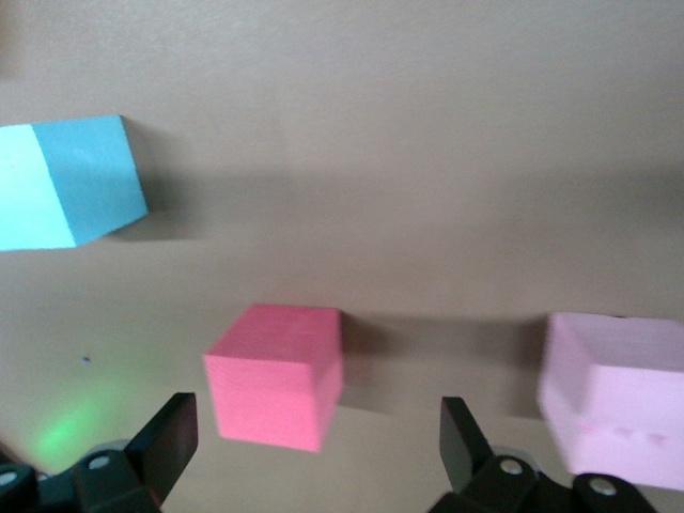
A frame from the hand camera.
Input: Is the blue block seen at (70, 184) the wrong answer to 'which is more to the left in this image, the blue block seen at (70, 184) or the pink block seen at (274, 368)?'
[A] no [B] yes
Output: A
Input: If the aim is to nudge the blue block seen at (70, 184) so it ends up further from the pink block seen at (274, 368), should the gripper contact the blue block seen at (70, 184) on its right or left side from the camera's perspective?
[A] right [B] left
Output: A
